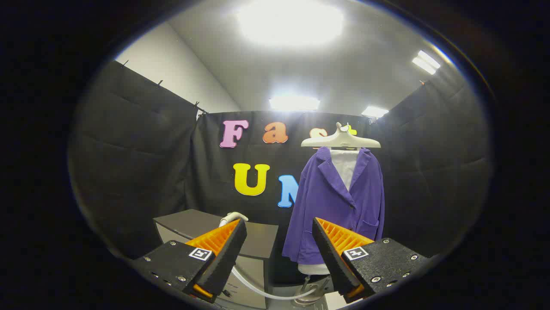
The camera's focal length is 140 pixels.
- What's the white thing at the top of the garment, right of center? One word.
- hanger
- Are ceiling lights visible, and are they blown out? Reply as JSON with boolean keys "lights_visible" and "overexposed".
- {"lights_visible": true, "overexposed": true}
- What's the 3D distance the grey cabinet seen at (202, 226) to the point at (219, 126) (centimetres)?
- About 108.5 cm
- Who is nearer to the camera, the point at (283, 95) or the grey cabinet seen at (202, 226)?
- The grey cabinet seen at (202, 226)
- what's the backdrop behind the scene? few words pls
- black fabric curtains
